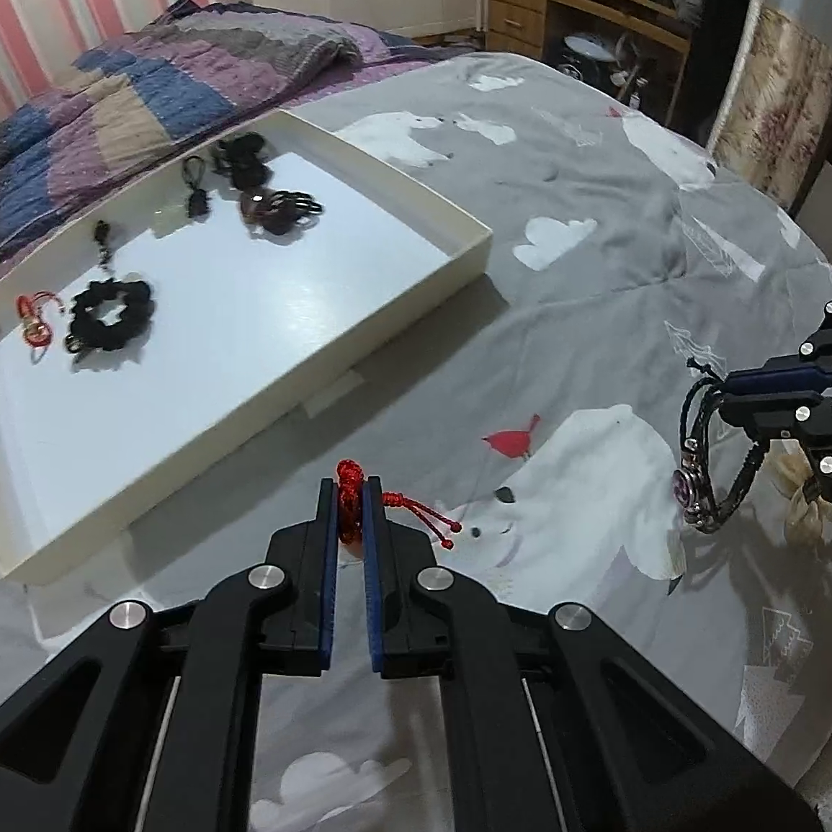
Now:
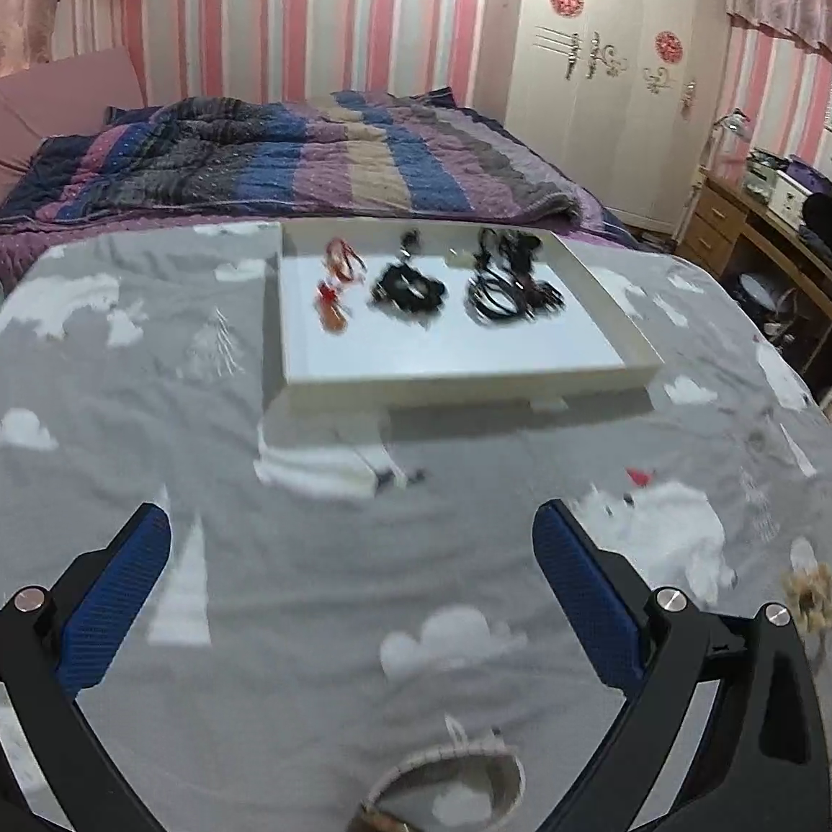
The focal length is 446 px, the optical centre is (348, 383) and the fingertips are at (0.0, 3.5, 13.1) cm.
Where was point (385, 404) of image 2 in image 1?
[122, 525]
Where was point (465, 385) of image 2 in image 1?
[199, 449]
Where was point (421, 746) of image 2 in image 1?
out of view
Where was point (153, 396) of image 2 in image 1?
out of view
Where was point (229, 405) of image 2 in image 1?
[1, 594]
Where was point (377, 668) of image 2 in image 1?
out of view
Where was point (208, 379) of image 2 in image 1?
out of view
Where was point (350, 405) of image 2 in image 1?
[87, 550]
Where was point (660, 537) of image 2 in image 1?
[573, 525]
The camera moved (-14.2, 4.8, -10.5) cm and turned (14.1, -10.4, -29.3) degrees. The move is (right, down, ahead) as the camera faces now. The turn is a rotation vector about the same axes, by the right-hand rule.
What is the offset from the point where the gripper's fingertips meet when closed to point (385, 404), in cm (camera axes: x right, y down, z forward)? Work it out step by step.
In image 1: (122, 525)
Lens distortion: too large to triangulate
Estimated depth ≈ 30.7 cm
Right of the camera = (x − centre x) × depth ÷ focal length = (385 − 348) × 30.7 ÷ 446 = 2.5 cm
Down from the camera = (y − centre y) × depth ÷ focal length = (404 − 383) × 30.7 ÷ 446 = 1.4 cm
From the fingertips = (right, down, depth) − fingertips = (2.5, 1.4, 30.7) − (0.0, 3.5, 13.1) = (2.5, -2.1, 17.6) cm
Between the fingers? no
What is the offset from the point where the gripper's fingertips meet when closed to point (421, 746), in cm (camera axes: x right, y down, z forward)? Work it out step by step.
In image 1: out of view, so can't triangulate
Estimated depth ≈ 16.1 cm
Right of the camera ≈ 3.6 cm
Down from the camera ≈ 17.7 cm
From the fingertips = (right, down, depth) − fingertips = (3.6, 17.7, 16.1) − (0.0, 3.5, 13.1) = (3.6, 14.2, 3.0) cm
Between the fingers? no
